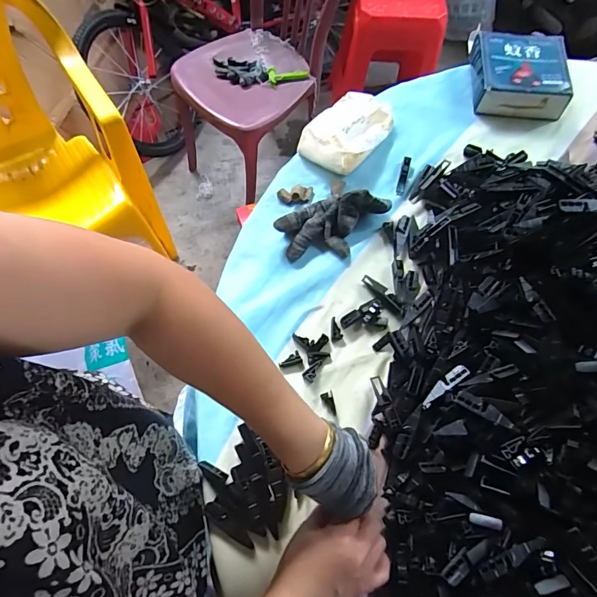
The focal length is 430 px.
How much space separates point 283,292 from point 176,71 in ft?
3.628

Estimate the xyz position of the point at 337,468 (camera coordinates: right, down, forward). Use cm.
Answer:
(3.4, 15.1, 37.6)

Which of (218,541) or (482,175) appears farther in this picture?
(482,175)

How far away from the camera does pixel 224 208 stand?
65.95 inches

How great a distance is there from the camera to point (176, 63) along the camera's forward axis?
135.4 cm

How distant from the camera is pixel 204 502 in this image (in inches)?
18.29

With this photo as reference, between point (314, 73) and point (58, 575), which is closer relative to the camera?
point (58, 575)

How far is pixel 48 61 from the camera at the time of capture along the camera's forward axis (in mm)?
1519

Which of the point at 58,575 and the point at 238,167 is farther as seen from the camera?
the point at 238,167

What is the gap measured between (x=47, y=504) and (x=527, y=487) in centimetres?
38.7

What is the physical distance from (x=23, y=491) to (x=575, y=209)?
22.63 inches

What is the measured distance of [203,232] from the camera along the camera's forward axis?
5.445 ft

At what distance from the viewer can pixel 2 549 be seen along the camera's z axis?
18.2cm

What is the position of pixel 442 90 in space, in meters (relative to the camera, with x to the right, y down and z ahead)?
(0.254, -0.366, 0.749)

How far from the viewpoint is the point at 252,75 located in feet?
4.473

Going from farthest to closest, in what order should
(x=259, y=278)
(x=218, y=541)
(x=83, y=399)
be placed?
(x=259, y=278), (x=218, y=541), (x=83, y=399)

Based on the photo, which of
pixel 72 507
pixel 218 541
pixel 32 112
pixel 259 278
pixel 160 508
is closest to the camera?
pixel 72 507

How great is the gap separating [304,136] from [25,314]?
537 millimetres

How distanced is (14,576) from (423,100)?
791 millimetres

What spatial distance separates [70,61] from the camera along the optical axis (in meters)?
1.133

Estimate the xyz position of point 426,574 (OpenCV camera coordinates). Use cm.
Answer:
(12.9, 27.7, 42.8)

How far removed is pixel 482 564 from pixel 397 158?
54.7cm

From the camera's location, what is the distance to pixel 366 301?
575mm
